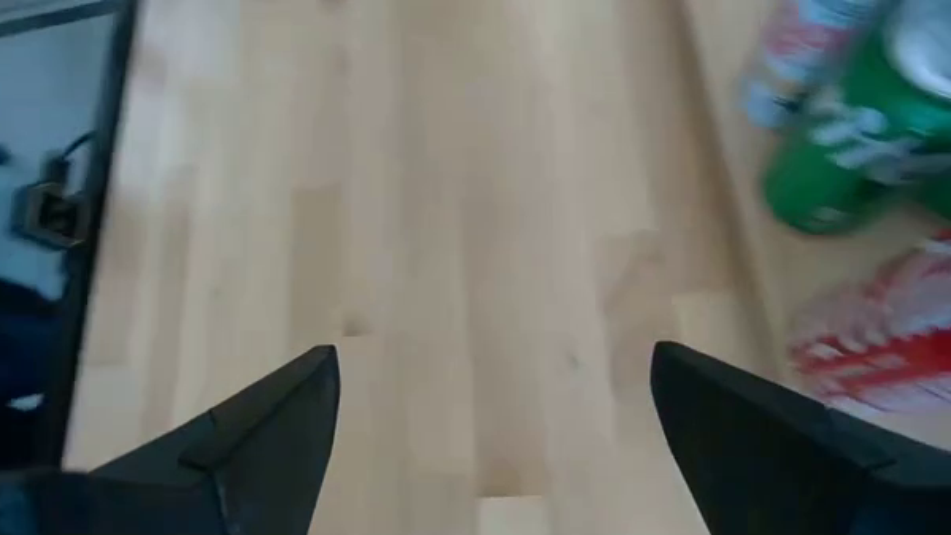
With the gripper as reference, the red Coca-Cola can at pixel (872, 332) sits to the right.
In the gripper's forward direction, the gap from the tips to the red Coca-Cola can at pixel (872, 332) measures 9.1 centimetres.
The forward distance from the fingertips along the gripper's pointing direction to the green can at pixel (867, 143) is 13.1 centimetres.
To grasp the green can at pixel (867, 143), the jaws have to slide right.
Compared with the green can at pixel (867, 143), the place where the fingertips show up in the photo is lower.
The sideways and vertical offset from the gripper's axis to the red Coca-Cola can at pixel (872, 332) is 16.4 centimetres right and 3.5 centimetres down.
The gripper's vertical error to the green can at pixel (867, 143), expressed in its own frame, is 3.6 centimetres up.
